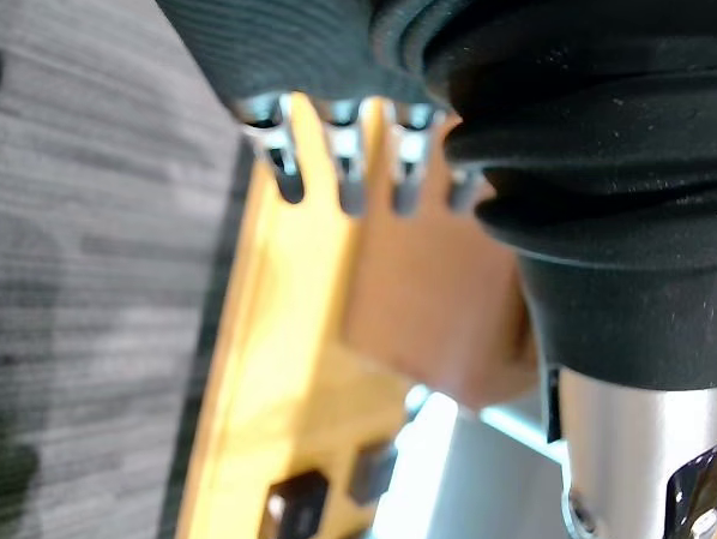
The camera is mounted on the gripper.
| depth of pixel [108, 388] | 0.59 metres |
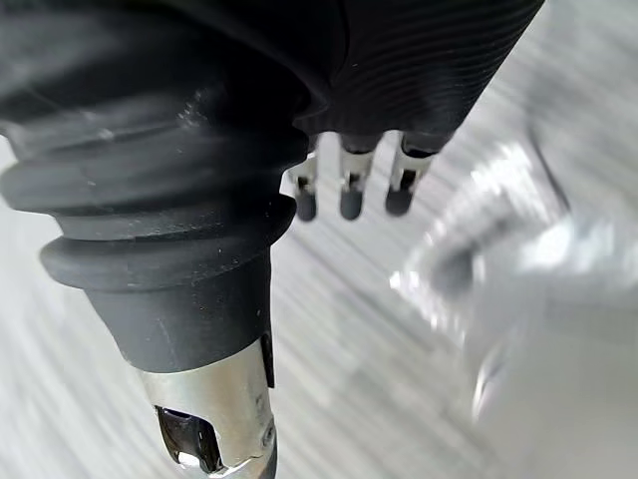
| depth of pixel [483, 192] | 0.53 metres |
